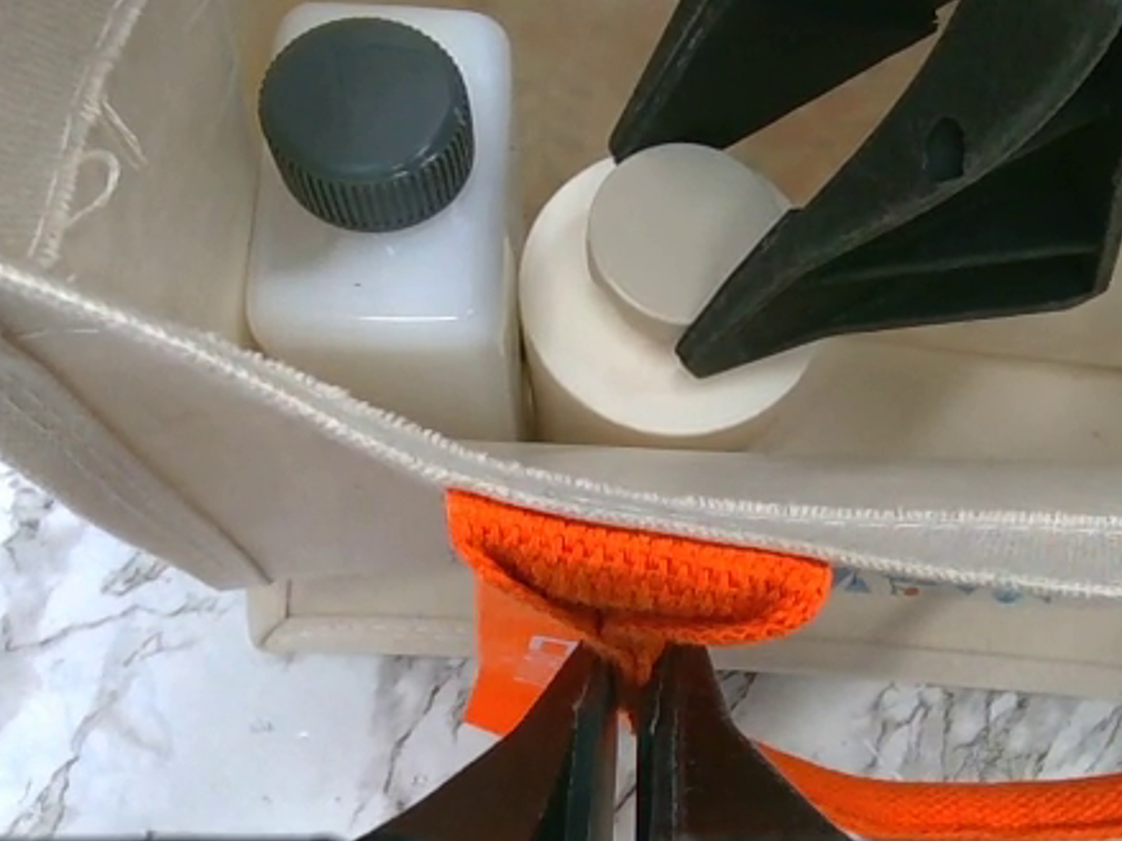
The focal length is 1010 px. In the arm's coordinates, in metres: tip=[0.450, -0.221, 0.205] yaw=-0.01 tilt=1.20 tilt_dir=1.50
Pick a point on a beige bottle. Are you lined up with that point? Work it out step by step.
Beige bottle: at (630, 251)
Going straight down, the gripper lands at: (638, 664)
Offset right in the picture ≈ 0.000 m
Offset up in the picture ≈ 0.086 m
Picture right, in the arm's axes = (cos(yaw), sin(yaw)) = (cos(-0.01), sin(-0.01)) = (1.000, -0.010)
Picture up, in the arm's axes = (-sin(yaw), cos(yaw)) = (0.010, 1.000)
Move = offset right × picture right + offset up × picture up = 0.000 × (1.000, -0.010) + 0.086 × (0.010, 1.000) = (0.001, 0.086) m
Goal = tip + move = (0.450, -0.221) + (0.001, 0.086) = (0.451, -0.135) m
Length of the move = √(0.001² + 0.086²) = 0.086 m
Lined up (within 0.02 m)? 0.086 ≥ 0.02, so no
